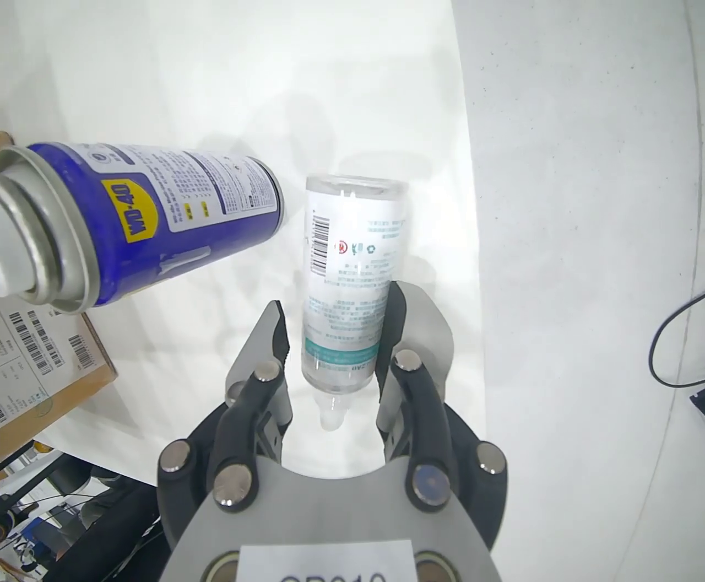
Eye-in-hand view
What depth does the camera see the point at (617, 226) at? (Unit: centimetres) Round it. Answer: 53
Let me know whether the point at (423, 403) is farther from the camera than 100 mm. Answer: nope
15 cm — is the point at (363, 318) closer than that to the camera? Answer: yep
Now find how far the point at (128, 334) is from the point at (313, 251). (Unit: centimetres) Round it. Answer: 23
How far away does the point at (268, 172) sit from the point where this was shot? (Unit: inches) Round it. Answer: 5
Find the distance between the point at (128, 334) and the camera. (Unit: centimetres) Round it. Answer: 23
